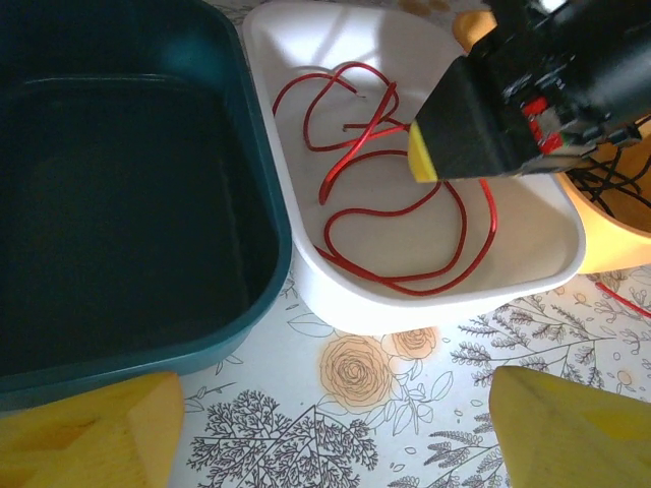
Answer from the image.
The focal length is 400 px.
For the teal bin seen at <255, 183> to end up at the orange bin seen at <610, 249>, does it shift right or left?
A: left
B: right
B
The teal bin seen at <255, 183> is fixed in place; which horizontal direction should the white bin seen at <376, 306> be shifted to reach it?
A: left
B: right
A
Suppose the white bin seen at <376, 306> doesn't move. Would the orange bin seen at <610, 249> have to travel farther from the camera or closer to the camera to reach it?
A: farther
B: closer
B
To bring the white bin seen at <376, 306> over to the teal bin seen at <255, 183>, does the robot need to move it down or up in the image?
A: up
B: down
A
